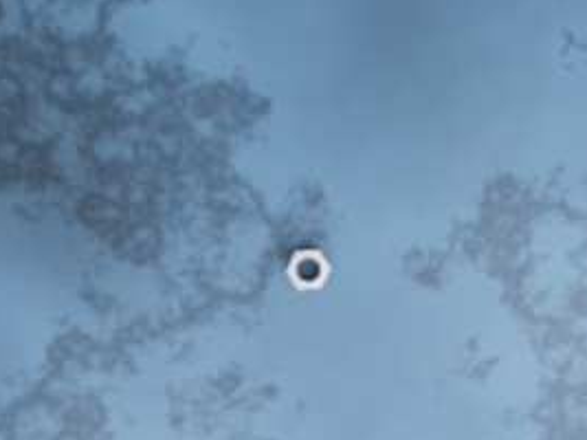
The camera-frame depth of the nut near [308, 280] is 20.0 cm.
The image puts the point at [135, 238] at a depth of 20.0 cm.
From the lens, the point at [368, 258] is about 20.3 cm away.
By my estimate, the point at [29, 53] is 19.2 cm from the camera.
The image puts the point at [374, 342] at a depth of 20.7 cm.
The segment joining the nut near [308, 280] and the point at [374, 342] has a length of 2.5 cm.
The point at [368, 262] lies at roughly 20.3 cm from the camera.
